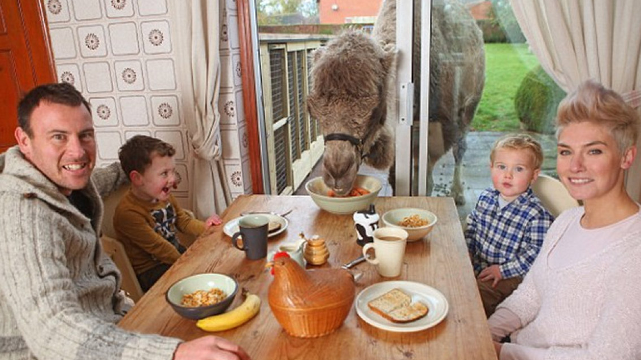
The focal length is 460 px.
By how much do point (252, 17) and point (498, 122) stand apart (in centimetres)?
163

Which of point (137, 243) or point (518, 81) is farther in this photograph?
point (518, 81)

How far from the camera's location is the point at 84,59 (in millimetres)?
2841

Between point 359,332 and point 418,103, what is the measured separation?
1800 mm

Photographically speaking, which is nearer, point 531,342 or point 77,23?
point 531,342

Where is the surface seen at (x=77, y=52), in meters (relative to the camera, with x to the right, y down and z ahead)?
(-1.51, -0.79, 2.84)

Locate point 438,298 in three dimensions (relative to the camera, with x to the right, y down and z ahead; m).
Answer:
(0.33, 0.33, 1.28)

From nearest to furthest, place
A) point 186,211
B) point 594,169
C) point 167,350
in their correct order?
point 167,350 → point 594,169 → point 186,211

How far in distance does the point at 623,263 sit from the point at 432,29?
178 cm

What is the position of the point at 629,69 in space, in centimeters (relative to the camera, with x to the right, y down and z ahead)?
(150, -54, 222)

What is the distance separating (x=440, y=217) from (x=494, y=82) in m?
1.23

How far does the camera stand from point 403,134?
272 centimetres

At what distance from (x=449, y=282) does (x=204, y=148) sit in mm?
1749

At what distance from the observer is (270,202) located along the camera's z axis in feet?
7.27

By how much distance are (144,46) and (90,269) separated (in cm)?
166

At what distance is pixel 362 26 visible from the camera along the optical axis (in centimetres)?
273

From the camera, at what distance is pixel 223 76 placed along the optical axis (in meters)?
2.71

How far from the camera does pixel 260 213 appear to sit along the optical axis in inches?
76.5

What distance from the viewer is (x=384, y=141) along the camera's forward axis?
2596mm

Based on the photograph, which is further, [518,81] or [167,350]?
[518,81]

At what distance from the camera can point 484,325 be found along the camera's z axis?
1183 millimetres

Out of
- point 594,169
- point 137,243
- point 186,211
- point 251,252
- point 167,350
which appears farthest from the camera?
point 186,211

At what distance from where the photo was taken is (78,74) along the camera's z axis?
2.88 metres
